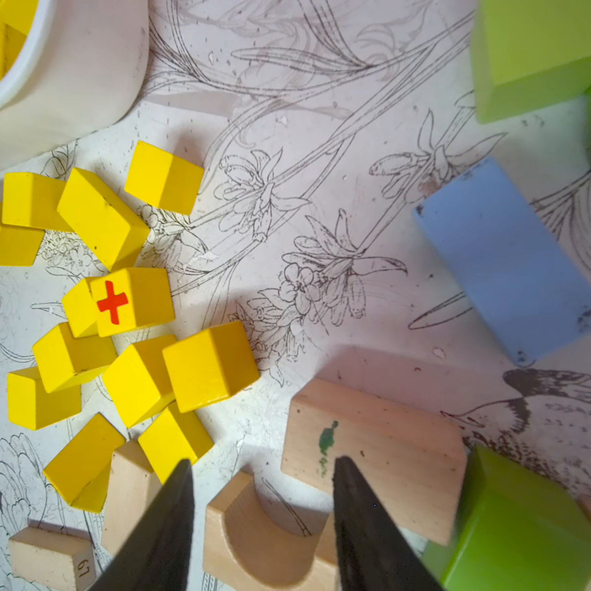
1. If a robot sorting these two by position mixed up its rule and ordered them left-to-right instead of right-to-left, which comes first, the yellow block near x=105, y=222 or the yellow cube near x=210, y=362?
The yellow block
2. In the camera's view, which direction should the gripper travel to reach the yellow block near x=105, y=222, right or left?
Left
